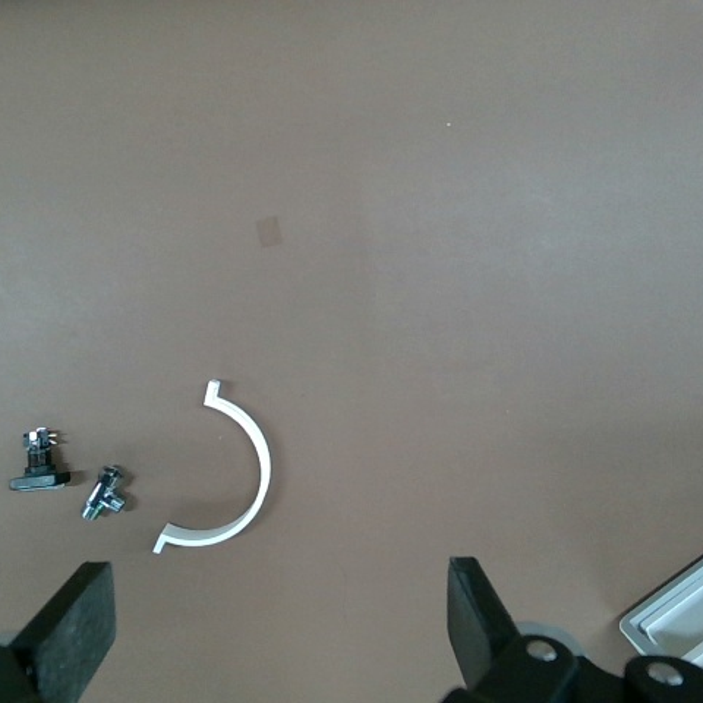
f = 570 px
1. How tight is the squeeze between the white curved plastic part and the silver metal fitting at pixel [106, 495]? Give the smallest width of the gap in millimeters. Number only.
47
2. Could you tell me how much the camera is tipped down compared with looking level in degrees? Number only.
86
